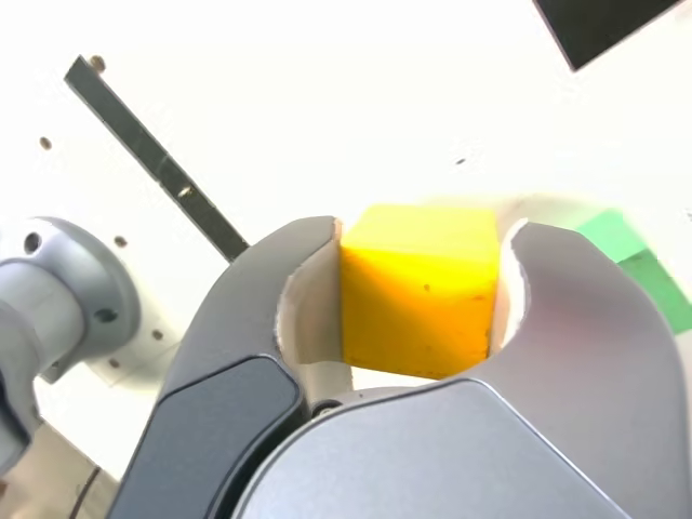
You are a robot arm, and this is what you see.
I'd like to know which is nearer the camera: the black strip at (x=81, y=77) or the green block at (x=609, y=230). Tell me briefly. Pretty sure it's the green block.
